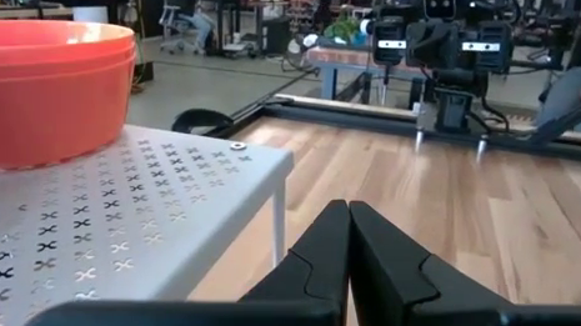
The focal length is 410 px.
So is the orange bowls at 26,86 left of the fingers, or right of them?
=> left
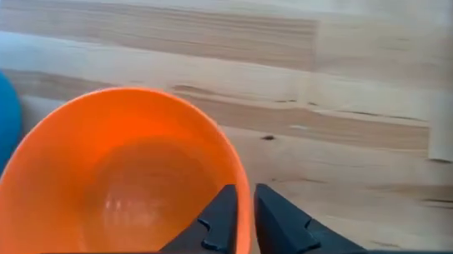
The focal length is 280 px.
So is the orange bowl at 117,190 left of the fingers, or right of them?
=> left
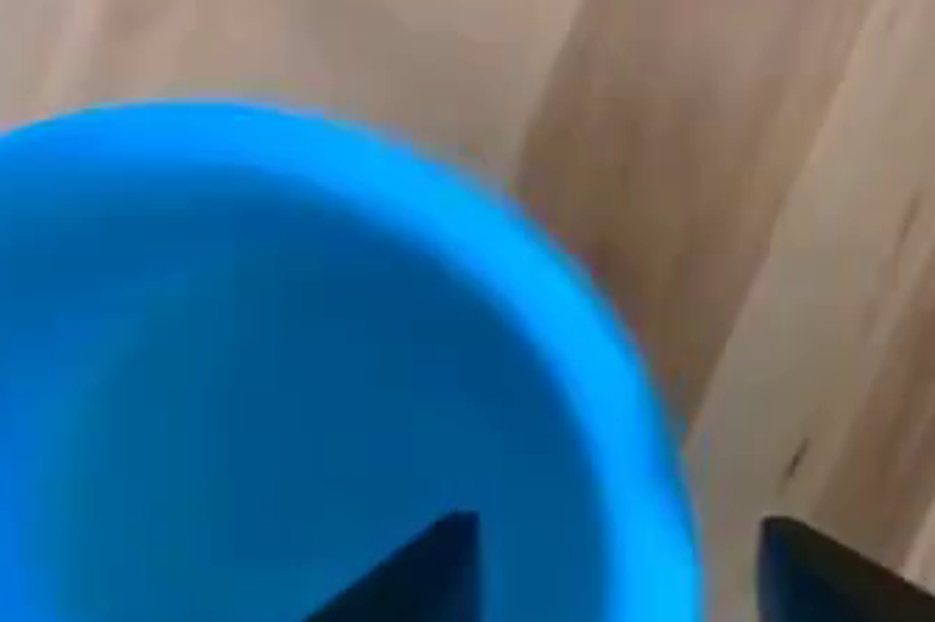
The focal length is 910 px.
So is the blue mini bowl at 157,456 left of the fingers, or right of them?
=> left
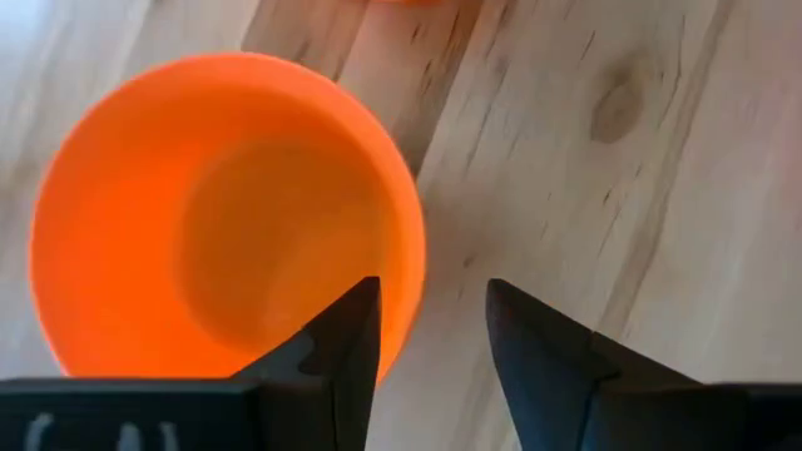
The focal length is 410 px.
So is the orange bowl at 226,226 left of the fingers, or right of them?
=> left
